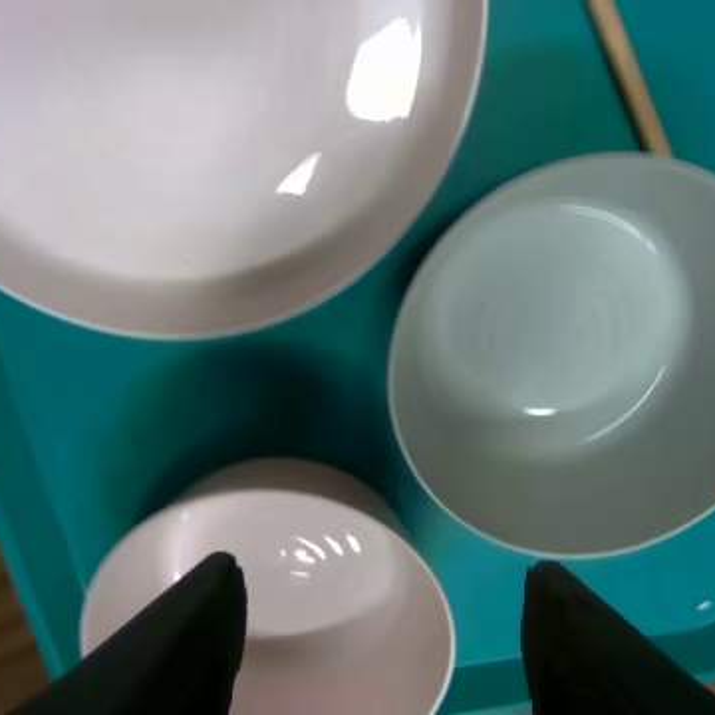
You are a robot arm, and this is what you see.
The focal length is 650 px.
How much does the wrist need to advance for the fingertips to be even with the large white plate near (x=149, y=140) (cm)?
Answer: 14.1
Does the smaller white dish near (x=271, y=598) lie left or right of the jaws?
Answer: left
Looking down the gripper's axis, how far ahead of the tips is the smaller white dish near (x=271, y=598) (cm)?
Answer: 11.3
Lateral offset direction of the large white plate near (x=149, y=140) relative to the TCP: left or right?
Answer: left
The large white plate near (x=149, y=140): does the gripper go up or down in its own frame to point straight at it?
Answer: up
